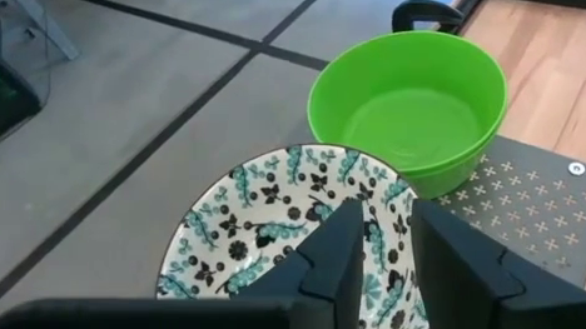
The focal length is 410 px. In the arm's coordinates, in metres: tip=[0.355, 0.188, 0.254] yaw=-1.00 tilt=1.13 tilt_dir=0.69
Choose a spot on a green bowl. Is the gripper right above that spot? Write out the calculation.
Green bowl: at (411, 108)
Spot straight below the gripper: below the picture
Error right in the picture ≈ 0.007 m
Error up in the picture ≈ 0.167 m
Picture right, in the arm's axes = (cos(yaw), sin(yaw)) = (cos(-1.00), sin(-1.00)) = (0.540, -0.841)
Picture up, in the arm's axes = (-sin(yaw), cos(yaw)) = (0.841, 0.540)
Move = error right × picture right + error up × picture up = 0.007 × (0.540, -0.841) + 0.167 × (0.841, 0.540) = (0.144, 0.084) m
New position = tip + move = (0.355, 0.188) + (0.144, 0.084) = (0.499, 0.272) m
Distance to move = √(0.144² + 0.084²) = 0.167 m
Lined up (within 0.02 m)? 0.167 ≥ 0.02, so no
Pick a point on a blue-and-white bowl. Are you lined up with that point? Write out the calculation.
Blue-and-white bowl: at (276, 247)
Spot straight below the gripper: below the picture
Error right in the picture ≈ -0.074 m
Error up in the picture ≈ 0.050 m
Picture right, in the arm's axes = (cos(yaw), sin(yaw)) = (cos(-1.00), sin(-1.00)) = (0.540, -0.841)
Picture up, in the arm's axes = (-sin(yaw), cos(yaw)) = (0.841, 0.540)
Move = error right × picture right + error up × picture up = -0.074 × (0.540, -0.841) + 0.050 × (0.841, 0.540) = (0.002, 0.089) m
New position = tip + move = (0.355, 0.188) + (0.002, 0.089) = (0.357, 0.277) m
Distance to move = √(0.002² + 0.089²) = 0.089 m
Lined up (within 0.02 m)? 0.089 ≥ 0.02, so no
